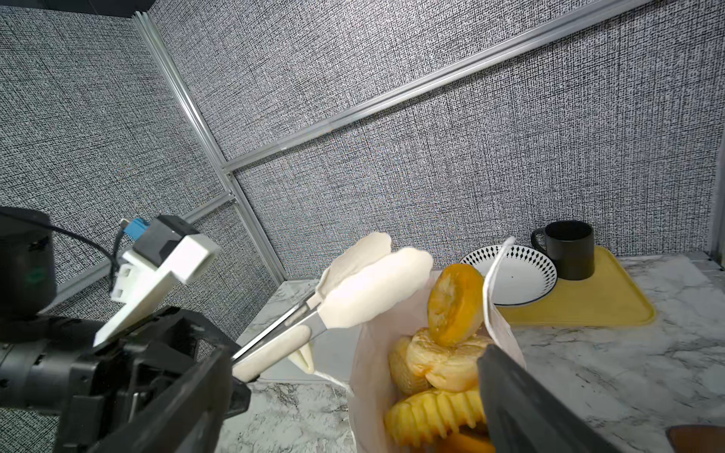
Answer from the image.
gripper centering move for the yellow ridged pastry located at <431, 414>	7.9 cm to the right / 19.4 cm down
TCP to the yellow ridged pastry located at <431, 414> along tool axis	8.8 cm
